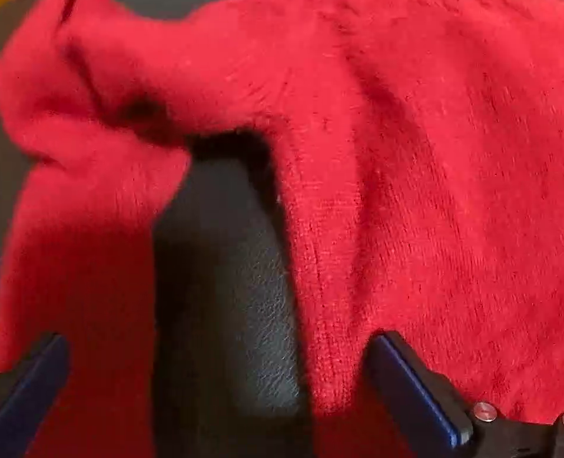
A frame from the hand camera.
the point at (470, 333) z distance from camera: 4 inches
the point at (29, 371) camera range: 3 inches
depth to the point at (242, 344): 5 inches
